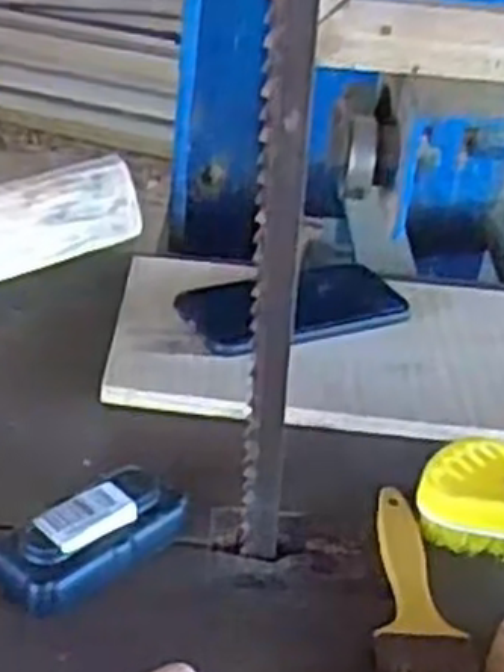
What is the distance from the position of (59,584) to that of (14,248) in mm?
237

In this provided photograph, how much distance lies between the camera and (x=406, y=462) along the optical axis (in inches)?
24.82

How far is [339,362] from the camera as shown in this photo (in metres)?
0.70

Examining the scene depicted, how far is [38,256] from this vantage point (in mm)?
673

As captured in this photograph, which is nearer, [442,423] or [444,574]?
[444,574]

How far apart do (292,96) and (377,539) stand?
0.26 metres

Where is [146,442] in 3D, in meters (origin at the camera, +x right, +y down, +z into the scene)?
(-0.061, 0.062, 0.622)

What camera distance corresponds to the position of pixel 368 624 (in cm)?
51.2

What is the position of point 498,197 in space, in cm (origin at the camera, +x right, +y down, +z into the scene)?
(21.7, -11.9, 100.2)

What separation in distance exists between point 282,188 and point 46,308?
1.072ft

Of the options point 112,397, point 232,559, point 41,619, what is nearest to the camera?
point 41,619

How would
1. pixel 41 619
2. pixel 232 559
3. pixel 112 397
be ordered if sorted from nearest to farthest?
pixel 41 619, pixel 232 559, pixel 112 397

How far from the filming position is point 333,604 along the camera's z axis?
52.6cm

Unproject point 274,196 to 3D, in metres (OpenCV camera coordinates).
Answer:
(0.008, -0.054, 0.439)

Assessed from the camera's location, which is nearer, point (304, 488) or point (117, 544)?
point (117, 544)

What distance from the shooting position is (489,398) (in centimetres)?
68.7

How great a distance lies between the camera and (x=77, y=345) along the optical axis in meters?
0.69

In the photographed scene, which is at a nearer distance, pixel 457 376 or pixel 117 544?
pixel 117 544

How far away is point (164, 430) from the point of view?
633 mm

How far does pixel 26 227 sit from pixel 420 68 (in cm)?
30.5

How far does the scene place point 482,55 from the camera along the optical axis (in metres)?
0.45

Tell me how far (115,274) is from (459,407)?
255mm

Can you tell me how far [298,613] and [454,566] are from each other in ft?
0.32
